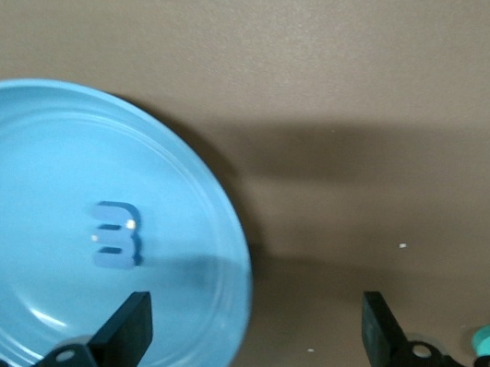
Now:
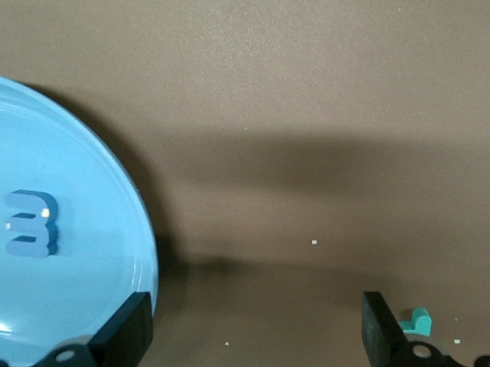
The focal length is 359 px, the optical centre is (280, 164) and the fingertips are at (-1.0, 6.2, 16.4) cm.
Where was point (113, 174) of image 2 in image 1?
[199, 182]
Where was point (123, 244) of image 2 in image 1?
[205, 253]
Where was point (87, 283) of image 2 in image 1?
[170, 293]
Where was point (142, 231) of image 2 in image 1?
[226, 238]
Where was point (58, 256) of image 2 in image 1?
[143, 267]
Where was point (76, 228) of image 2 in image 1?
[159, 238]
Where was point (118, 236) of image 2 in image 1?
[200, 244]
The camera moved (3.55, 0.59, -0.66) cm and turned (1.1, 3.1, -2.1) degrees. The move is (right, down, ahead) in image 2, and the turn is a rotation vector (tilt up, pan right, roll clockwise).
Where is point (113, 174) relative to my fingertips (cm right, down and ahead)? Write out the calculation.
In image 1: (199, 182)
Lens distortion: small
Without the rotation = (199, 182) rotated by (-1.1, -3.1, 2.1) degrees = (177, 186)
Disparity in x = 177 - 113 = 64 px
Pixels from centre = 177 - 280 = -103 px
Depth = (focal length × move right - pixels from centre × move ahead) / disparity = (359 × 3.55 - (-103) × (-0.66)) / 64 = (1274.45 - 67.98) / 64 = 1206.47 / 64 = 18.9 cm
Right of the camera = (x - centre x) × depth / focal length = (113 - 280) × 18.9 / 359 = -8.8 cm
Down from the camera = (y - centre y) × depth / focal length = (174 - 164) × 18.9 / 359 = 0.5 cm
Offset = (right, down, depth) - fingertips = (-8.8, 0.5, 18.9) - (-1.0, 6.2, 16.4) = (-7.8, -5.7, 2.5) cm
If I closed now, would that point be between the fingertips? no
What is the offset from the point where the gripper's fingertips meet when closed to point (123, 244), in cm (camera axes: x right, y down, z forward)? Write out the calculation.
In image 1: (205, 253)
Lens distortion: small
Without the rotation = (205, 253) rotated by (-1.1, -3.1, 2.1) degrees = (181, 258)
Disparity in x = 181 - 123 = 58 px
Pixels from centre = 181 - 280 = -99 px
Depth = (focal length × move right - pixels from centre × move ahead) / disparity = (359 × 3.55 - (-99) × (-0.66)) / 58 = (1274.45 - 65.34) / 58 = 1209.11 / 58 = 20.8 cm
Right of the camera ≈ -9.2 cm
Down from the camera ≈ 4.7 cm
Offset = (right, down, depth) - fingertips = (-9.2, 4.7, 20.8) - (-1.0, 6.2, 16.4) = (-8.2, -1.5, 4.4) cm
If I closed now, would that point be between the fingertips? no
